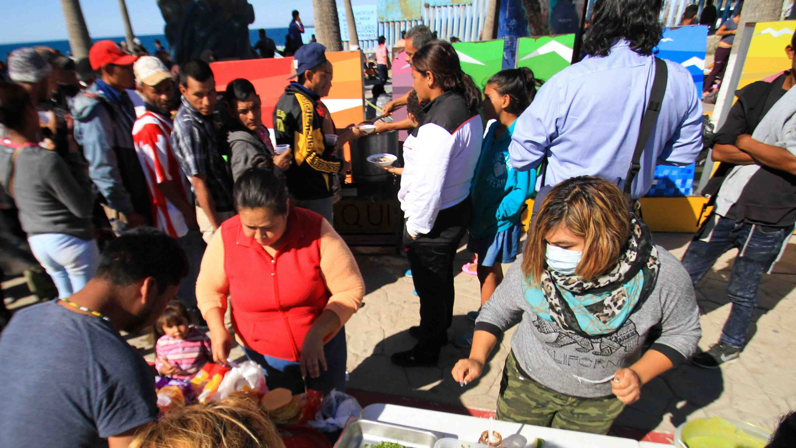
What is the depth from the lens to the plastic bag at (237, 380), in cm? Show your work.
Edges: (213, 398), (267, 389)
Physical size across the view ~ 27.0 cm
Size in the image = sqrt((267 - 213)**2 + (398 - 389)**2) = 55 px
Focal length ~ 440 px
Distance = focal length * physical size / size in the image = 440 * 27.0 / 55 = 216.0 cm
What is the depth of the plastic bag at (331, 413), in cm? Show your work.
Edges: (347, 394), (322, 431)
Physical size across the view ~ 20.0 cm
Size in the image = sqrt((347 - 322)**2 + (431 - 394)**2) = 45 px
Distance = focal length * physical size / size in the image = 440 * 20.0 / 45 = 195.6 cm
